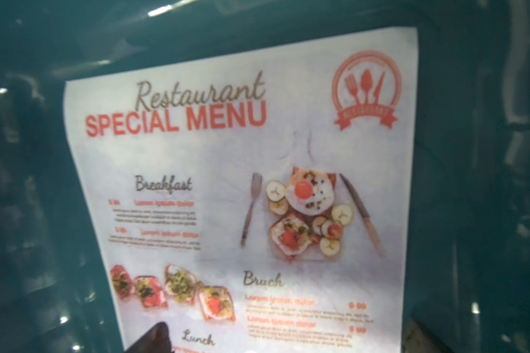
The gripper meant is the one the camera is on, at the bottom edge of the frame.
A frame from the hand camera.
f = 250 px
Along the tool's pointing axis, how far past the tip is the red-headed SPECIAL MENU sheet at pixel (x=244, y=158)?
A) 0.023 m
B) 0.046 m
A) 0.023 m
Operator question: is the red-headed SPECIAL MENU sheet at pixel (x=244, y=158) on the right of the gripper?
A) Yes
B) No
B) No
